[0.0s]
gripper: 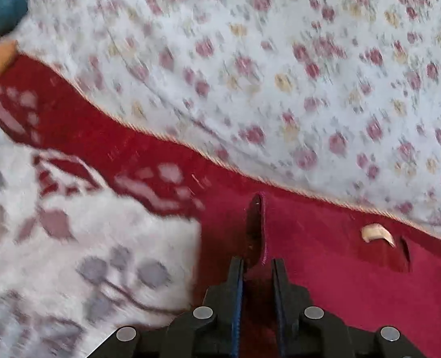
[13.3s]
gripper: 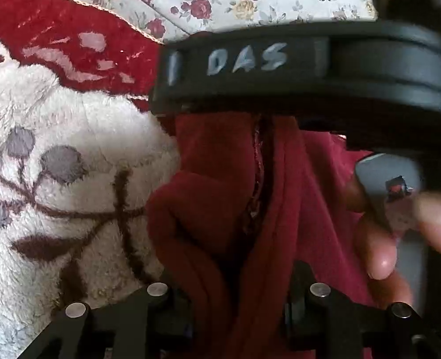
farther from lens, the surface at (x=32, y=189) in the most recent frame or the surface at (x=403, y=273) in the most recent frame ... the surface at (x=32, y=189) in the most recent frame
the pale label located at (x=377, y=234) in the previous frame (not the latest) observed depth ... 254 mm
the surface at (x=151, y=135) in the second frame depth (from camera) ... 173 mm
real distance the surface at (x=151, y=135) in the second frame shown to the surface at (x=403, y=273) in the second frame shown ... 160 mm
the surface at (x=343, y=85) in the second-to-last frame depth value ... 289 mm
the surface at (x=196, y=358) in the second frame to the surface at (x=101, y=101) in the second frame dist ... 162 mm
